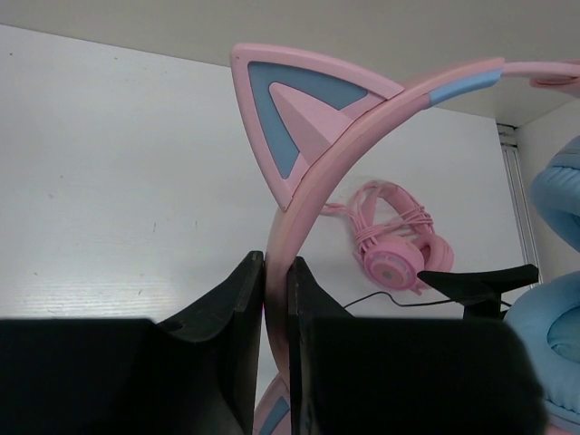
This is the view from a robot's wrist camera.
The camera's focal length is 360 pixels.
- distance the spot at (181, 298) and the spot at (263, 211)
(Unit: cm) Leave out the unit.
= 19.9
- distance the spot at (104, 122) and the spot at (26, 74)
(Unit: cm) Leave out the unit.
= 13.5
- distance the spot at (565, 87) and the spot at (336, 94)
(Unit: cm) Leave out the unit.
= 9.2
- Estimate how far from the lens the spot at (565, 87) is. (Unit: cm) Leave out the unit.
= 13.2
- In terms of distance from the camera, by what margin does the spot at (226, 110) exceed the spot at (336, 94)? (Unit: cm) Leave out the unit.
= 54.8
